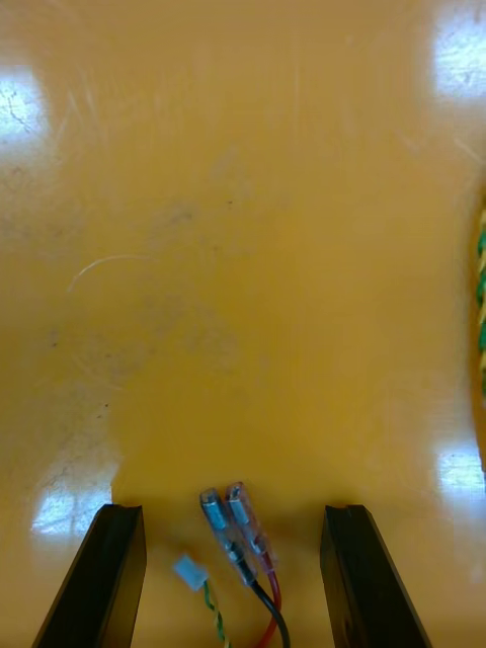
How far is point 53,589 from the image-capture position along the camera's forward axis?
111 millimetres

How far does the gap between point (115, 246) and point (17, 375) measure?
4.0 cm

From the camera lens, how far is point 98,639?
0.068 meters

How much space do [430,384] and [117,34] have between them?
0.097 meters

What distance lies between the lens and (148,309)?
8.9cm

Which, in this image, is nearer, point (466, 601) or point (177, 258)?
point (177, 258)

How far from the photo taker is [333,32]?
0.243ft

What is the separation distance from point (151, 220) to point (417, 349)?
0.213ft

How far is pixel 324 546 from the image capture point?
9.7cm

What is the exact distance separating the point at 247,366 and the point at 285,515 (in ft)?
0.137

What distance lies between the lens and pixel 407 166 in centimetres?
7.9

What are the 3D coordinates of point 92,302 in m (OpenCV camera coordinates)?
(-0.032, -0.005, 0.089)

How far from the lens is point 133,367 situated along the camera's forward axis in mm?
93

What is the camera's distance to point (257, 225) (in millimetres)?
84

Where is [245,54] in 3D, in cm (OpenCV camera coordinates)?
(0.2, -5.1, 7.6)

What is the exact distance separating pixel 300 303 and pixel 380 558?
56 millimetres

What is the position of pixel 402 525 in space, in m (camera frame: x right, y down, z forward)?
(0.043, 0.052, 0.101)

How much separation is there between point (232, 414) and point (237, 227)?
0.142ft

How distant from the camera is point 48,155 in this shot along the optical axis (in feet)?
0.267
